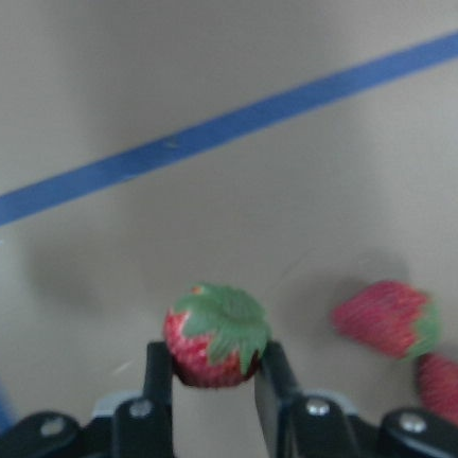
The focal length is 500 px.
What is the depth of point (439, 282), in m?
0.21
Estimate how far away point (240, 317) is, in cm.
14.5
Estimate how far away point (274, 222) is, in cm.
18.9
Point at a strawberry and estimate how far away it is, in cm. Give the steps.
Location: (215, 331)
Edge pixels: (163, 336), (269, 336)
Size in pixels = 269 − 163 = 106 px
Physical size ≈ 3.1 cm
Distance = focal length × physical size / size in pixels = 500 × 3.1 / 106 = 14.6 cm
